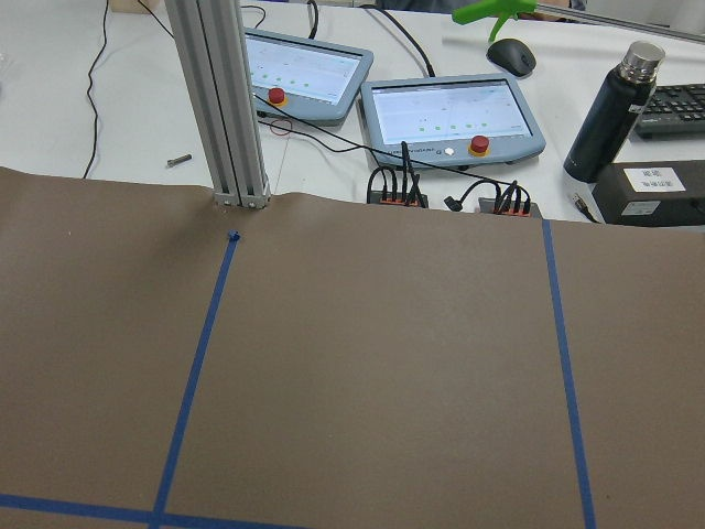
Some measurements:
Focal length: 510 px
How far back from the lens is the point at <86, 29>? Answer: It's 1093 millimetres away.
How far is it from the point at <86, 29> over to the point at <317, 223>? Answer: Around 818 millimetres.
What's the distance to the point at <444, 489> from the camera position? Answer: Around 480 millimetres.
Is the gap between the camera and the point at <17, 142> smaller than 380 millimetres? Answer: No.
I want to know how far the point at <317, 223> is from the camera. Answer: Looks like 663 millimetres.
